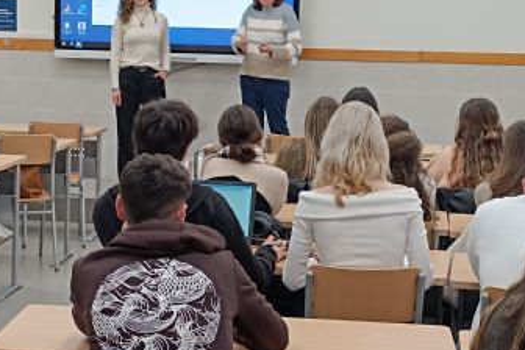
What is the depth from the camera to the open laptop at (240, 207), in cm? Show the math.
Edges: (203, 181), (251, 239)
Physical span across the line of sight ≈ 27.6 cm
Span in pixels = sqrt((251 - 203)^2 + (239 - 181)^2) = 75 px
Focal length ≈ 1240 px
Distance = focal length * physical span / span in pixels = 1240 * 27.6 / 75 = 456.3 cm
